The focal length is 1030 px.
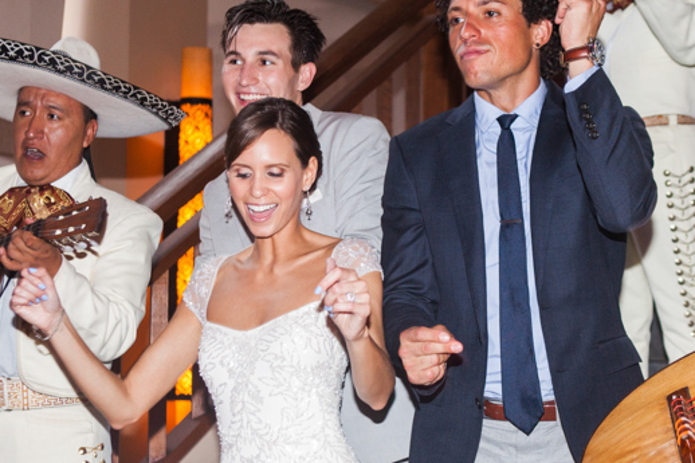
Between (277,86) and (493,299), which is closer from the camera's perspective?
(493,299)

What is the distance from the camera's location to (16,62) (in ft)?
8.92

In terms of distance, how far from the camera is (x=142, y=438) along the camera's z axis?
4.56 m

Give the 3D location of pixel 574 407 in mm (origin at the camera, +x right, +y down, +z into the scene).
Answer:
(406, 314, 1810)

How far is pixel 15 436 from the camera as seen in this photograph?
2.53m

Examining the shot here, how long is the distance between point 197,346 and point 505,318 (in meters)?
0.71

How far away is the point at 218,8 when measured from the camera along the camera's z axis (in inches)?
218

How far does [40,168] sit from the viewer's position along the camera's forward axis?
2.75m

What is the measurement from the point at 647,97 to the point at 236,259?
4.79 feet

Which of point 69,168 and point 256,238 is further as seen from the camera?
point 69,168

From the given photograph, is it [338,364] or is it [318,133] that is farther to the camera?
[318,133]

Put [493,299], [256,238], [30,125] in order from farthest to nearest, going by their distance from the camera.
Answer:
1. [30,125]
2. [256,238]
3. [493,299]

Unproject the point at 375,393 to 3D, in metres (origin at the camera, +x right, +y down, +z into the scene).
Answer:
(0.05, 0.31, 1.97)

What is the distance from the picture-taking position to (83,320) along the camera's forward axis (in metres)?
2.43

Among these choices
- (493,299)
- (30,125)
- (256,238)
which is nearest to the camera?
(493,299)

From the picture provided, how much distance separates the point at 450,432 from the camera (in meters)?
1.86

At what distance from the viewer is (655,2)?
291cm

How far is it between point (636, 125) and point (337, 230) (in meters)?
0.82

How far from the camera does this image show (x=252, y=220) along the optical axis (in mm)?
2189

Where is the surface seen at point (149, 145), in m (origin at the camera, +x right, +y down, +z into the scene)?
(-0.96, -0.42, 5.12)

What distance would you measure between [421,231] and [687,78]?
1466 millimetres

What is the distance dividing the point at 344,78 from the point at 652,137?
11.9ft

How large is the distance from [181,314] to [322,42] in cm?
91
